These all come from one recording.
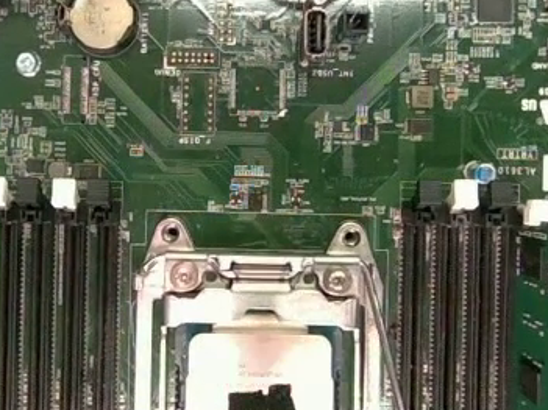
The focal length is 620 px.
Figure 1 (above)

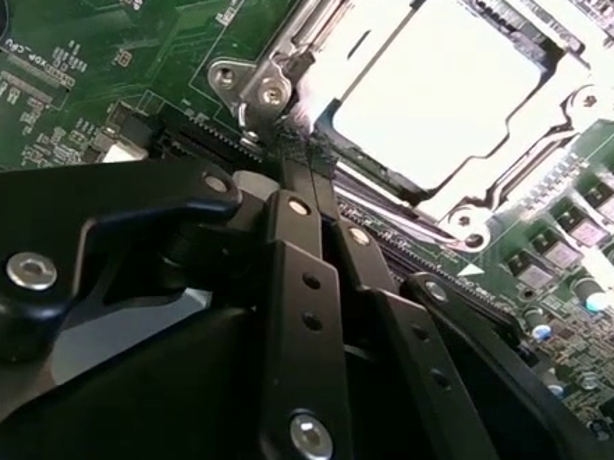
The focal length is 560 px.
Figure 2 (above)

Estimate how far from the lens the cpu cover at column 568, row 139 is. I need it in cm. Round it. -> I'd say 16 cm.
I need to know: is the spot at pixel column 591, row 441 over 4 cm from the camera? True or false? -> true
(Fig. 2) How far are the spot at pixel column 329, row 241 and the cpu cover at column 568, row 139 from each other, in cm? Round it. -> Straight line: 8 cm.
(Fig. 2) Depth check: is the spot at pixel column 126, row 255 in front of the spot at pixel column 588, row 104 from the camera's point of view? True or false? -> true
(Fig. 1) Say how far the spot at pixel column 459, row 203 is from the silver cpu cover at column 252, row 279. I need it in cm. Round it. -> Roughly 6 cm.
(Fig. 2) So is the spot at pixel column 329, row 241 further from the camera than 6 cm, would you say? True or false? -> true
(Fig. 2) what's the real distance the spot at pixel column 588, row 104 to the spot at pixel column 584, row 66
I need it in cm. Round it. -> Looks like 1 cm.
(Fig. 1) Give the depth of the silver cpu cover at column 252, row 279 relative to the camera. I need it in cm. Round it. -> It's 19 cm away.
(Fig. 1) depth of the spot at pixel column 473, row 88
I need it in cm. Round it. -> Looks like 20 cm.
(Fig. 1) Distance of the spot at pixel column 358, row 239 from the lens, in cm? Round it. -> The depth is 19 cm.
